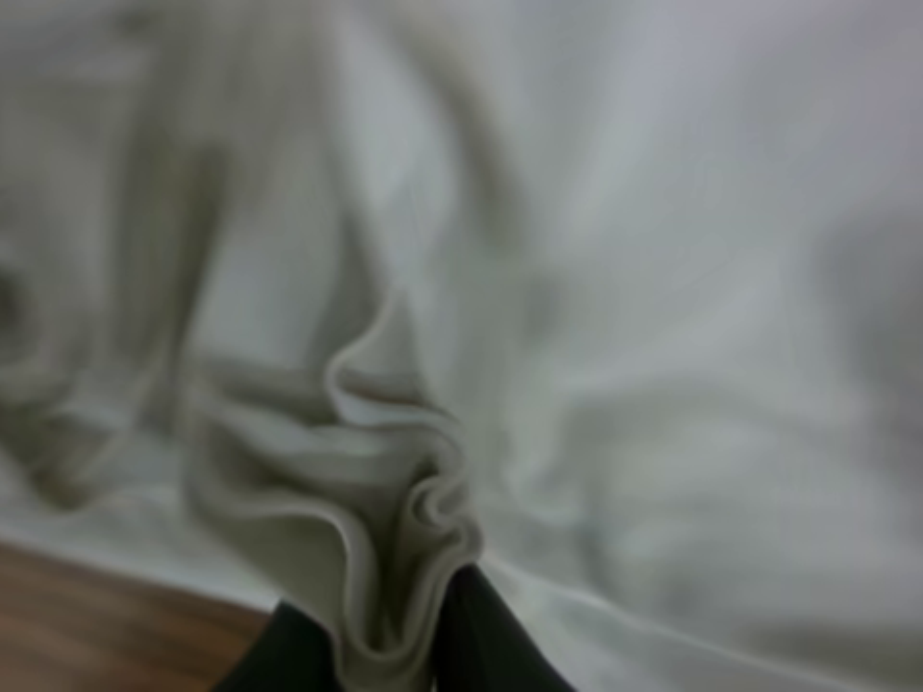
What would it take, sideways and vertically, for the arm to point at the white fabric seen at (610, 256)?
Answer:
1.3in to the right; 1.7in up
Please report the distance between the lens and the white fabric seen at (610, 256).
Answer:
3.9in
